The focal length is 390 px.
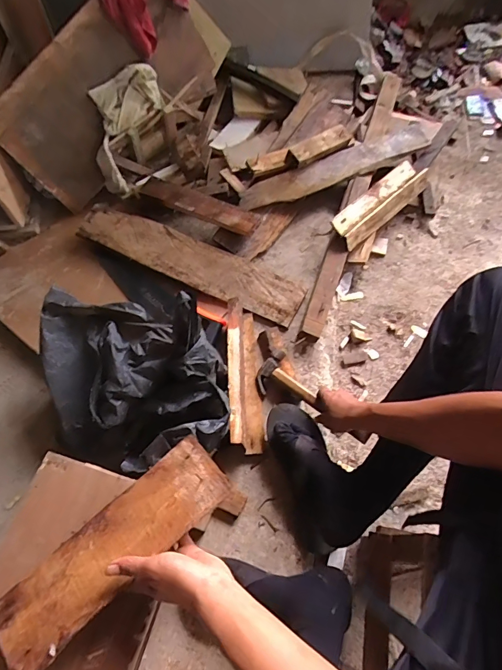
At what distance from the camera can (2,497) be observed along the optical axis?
71.2 cm

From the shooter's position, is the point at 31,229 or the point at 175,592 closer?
the point at 175,592

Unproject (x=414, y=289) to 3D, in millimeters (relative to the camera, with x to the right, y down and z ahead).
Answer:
(394, -102, 979)

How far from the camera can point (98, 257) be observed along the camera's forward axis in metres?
0.975

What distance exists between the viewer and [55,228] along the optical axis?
1.033 m

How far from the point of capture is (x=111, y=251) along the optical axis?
96.7 centimetres

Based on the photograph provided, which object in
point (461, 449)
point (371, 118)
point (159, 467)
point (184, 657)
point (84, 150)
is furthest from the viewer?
point (371, 118)

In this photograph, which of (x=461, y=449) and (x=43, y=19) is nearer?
(x=461, y=449)

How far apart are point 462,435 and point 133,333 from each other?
0.571 m

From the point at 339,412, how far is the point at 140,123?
2.997 feet

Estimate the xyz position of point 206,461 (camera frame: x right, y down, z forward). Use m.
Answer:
(-0.058, 0.165, 0.495)

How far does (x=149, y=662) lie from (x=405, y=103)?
155.4 cm

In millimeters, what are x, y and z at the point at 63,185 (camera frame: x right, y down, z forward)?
(-480, -374, 1047)

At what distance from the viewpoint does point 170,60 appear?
114.8 centimetres

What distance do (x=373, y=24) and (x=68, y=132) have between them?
101.8 cm

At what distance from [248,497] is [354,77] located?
1312 mm

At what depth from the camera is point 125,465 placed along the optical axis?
0.637 m

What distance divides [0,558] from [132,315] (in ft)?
1.441

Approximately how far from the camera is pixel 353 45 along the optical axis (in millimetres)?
1250

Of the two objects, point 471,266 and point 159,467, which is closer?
point 159,467

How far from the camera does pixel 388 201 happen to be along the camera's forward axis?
987mm

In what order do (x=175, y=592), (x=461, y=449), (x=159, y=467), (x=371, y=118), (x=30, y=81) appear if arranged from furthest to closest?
(x=371, y=118) → (x=30, y=81) → (x=159, y=467) → (x=461, y=449) → (x=175, y=592)

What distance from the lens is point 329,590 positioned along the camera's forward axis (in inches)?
22.01
